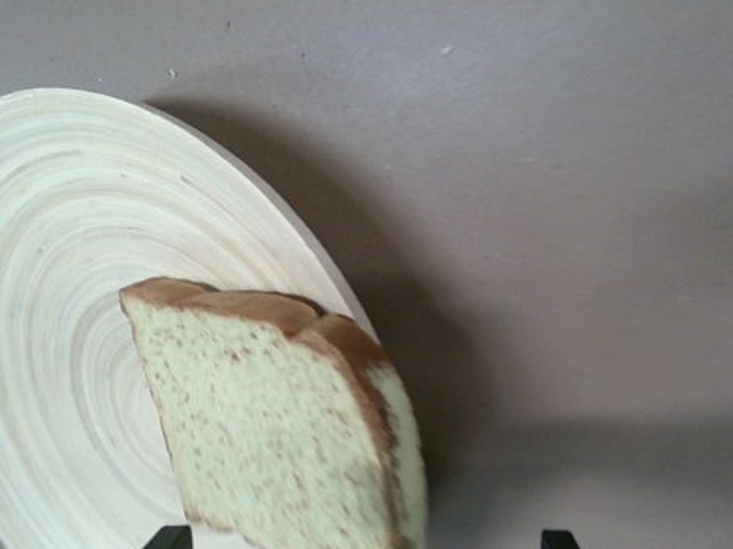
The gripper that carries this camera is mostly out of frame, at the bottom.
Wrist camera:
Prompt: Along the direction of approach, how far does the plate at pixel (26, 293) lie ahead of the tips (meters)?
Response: 0.144

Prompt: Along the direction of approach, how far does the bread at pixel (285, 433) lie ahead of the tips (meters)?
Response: 0.039

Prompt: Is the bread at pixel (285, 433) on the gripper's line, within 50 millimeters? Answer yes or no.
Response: Yes

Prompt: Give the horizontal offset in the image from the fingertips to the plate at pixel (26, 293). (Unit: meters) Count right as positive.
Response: -0.184

